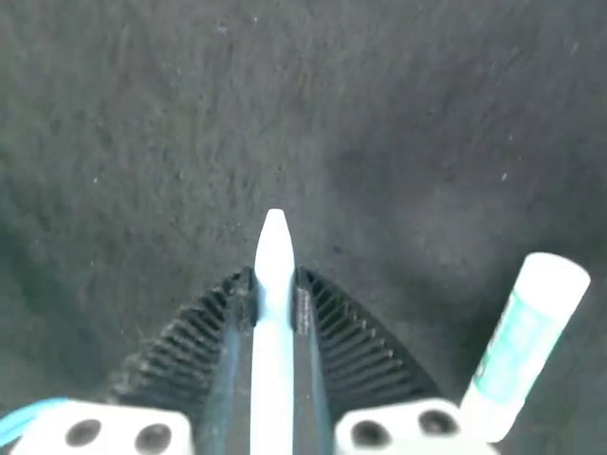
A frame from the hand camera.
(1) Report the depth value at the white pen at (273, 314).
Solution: 13.2 centimeters
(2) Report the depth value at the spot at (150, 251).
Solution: 16.6 centimeters
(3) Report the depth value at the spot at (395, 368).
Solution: 9.2 centimeters
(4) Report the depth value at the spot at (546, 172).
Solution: 14.1 centimeters
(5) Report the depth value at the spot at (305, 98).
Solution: 13.5 centimeters
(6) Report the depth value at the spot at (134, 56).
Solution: 13.2 centimeters
